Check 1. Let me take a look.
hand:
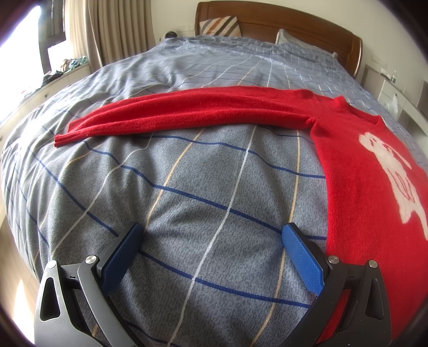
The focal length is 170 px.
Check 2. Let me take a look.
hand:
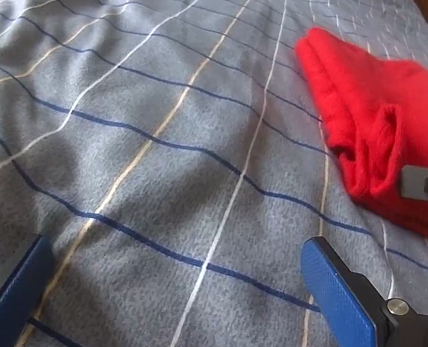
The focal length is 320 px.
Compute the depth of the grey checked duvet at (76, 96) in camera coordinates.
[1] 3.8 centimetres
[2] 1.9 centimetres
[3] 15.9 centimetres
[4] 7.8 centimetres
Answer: [3]
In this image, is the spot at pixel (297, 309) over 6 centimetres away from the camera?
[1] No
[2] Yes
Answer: [2]
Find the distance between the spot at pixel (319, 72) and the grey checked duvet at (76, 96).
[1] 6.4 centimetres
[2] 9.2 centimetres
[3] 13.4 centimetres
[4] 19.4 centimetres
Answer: [4]
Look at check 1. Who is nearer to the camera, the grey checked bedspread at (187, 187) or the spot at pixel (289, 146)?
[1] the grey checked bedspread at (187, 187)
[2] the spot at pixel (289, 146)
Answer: [1]
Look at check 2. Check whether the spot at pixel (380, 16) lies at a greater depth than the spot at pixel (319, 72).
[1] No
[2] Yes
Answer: [2]
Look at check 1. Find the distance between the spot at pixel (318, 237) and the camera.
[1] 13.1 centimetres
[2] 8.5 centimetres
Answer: [2]
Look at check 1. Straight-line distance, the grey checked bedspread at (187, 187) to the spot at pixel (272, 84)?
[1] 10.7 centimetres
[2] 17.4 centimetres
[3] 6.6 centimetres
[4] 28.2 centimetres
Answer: [4]
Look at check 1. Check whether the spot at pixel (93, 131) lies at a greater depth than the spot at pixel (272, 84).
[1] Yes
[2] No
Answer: [2]
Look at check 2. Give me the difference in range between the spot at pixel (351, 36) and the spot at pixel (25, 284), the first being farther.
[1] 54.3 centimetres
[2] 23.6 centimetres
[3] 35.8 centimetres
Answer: [3]
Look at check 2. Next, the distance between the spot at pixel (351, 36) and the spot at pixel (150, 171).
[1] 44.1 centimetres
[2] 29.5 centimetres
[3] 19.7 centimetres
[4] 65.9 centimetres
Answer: [1]
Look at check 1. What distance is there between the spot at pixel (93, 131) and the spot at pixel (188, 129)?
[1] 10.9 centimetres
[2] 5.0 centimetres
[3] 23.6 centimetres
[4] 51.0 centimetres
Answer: [1]
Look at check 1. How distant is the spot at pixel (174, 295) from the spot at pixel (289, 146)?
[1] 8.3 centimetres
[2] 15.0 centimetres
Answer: [2]
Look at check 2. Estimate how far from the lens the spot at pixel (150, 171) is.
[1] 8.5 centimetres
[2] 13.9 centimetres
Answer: [2]
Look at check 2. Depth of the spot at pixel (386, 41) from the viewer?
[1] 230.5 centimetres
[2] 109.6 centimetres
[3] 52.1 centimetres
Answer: [3]
